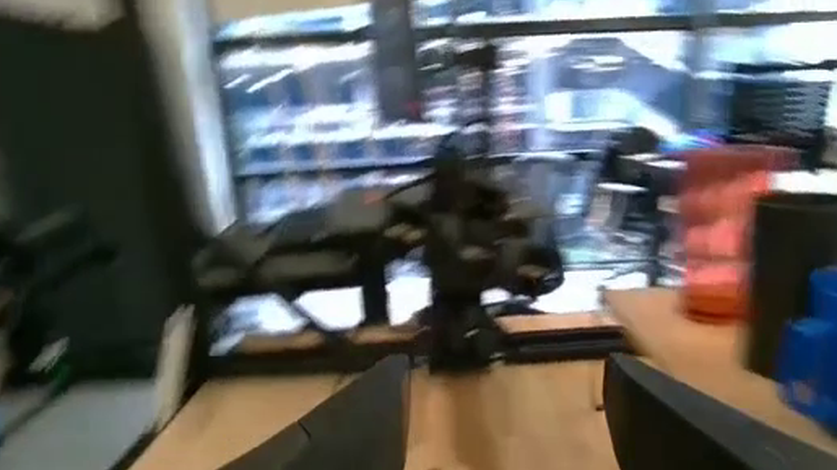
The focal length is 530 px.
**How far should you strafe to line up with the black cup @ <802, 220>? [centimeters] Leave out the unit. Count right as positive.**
21.6

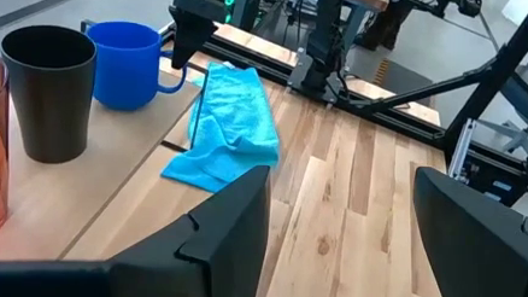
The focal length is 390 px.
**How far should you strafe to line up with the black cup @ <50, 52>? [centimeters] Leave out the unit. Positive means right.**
-27.5

